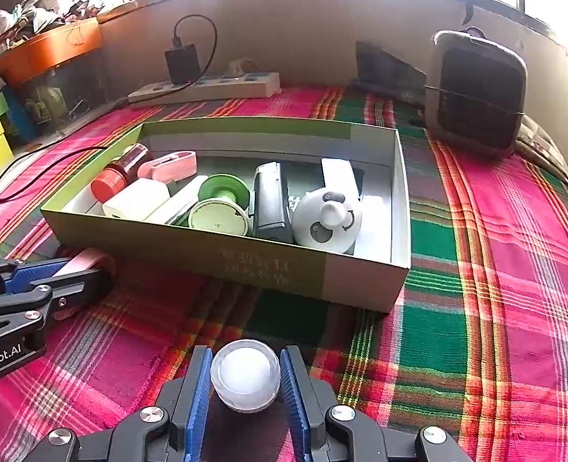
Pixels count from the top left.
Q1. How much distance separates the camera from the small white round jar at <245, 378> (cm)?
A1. About 10.3 cm.

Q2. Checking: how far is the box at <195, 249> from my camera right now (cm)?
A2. It's about 15.2 cm away.

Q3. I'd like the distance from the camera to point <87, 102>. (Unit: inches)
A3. About 20.6 in.

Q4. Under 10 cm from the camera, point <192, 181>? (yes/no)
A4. No

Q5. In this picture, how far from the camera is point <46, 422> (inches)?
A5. It's about 3.7 in away.

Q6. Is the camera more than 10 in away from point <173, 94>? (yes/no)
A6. Yes

